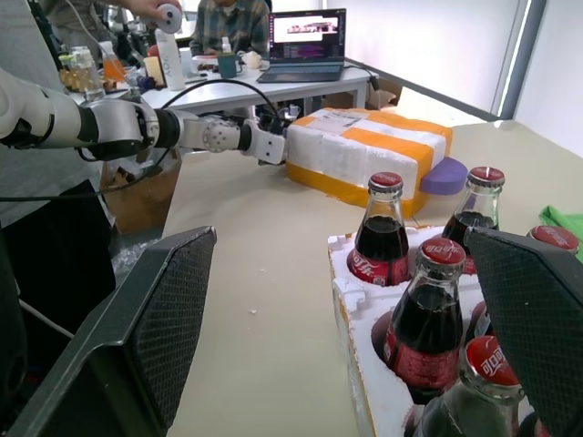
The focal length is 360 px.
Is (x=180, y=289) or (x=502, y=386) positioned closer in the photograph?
(x=180, y=289)

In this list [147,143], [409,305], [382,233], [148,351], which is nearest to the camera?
[148,351]

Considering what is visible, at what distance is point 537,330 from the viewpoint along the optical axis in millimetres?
71

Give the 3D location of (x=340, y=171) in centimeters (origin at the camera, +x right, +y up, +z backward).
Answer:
(8.8, 7.6, -60.1)

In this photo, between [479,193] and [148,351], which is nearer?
[148,351]

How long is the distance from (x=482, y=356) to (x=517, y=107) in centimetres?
120.8

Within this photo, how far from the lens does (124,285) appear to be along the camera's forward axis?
6.7cm

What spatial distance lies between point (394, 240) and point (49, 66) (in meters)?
0.681

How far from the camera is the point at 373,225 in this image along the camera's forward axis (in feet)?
1.027

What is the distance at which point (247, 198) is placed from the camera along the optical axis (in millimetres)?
647

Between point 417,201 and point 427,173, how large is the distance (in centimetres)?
4.8

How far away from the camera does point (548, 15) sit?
94.9 centimetres

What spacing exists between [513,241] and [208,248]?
0.074 metres

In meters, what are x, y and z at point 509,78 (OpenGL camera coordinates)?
(0.688, 0.430, -1.102)

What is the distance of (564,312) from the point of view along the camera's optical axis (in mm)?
65

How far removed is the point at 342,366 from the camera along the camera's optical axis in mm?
369

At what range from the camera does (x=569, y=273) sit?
0.068 m

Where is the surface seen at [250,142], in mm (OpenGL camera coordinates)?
(-64, 128, -614)

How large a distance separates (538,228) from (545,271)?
0.188m

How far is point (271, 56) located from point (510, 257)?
177.8 centimetres

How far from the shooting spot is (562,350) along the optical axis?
6.5cm

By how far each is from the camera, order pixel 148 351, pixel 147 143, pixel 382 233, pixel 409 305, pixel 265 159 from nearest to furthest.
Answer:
pixel 148 351, pixel 409 305, pixel 382 233, pixel 147 143, pixel 265 159

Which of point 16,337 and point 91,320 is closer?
point 91,320
